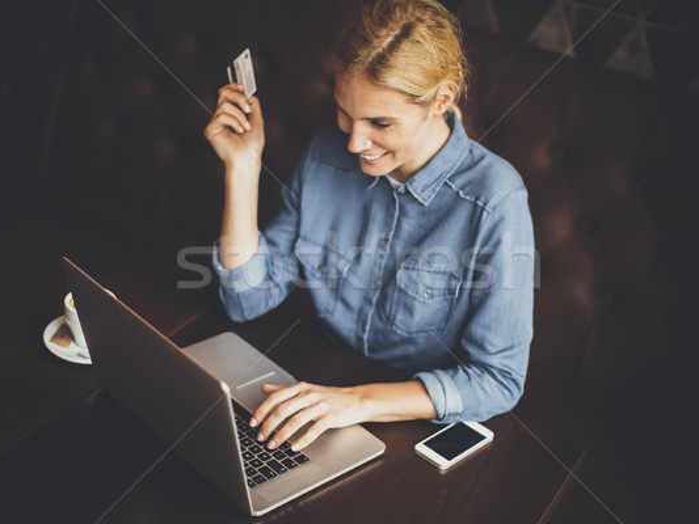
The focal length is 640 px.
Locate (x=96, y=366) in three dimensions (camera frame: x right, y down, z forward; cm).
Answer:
(-35, 14, 89)

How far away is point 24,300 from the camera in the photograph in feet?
3.56

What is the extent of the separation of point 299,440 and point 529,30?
38.3 inches

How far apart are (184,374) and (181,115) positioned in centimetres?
112

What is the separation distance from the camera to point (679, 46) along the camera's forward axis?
117 centimetres

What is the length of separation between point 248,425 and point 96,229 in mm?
894

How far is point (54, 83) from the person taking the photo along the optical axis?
1.80m

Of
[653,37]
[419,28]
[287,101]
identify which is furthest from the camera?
[287,101]

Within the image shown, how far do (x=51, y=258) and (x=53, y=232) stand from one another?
94 millimetres

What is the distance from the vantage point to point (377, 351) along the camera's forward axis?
123cm

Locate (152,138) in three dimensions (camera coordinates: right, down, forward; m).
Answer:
(-0.52, -0.33, 1.71)

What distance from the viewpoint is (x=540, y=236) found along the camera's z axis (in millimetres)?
1268

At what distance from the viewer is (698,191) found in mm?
1080

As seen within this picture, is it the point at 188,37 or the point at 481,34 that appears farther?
the point at 188,37

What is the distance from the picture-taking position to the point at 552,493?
31.7 inches

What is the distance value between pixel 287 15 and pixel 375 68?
555mm

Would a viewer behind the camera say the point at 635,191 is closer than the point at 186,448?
No

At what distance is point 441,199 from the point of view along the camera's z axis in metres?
1.10

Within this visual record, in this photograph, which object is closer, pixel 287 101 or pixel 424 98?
pixel 424 98

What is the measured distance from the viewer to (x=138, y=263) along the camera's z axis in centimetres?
121

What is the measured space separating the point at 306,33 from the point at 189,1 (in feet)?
1.13

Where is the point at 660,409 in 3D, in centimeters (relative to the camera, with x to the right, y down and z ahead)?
(60, 29, 123)

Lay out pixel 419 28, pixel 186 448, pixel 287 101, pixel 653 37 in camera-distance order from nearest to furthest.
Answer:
pixel 186 448, pixel 419 28, pixel 653 37, pixel 287 101
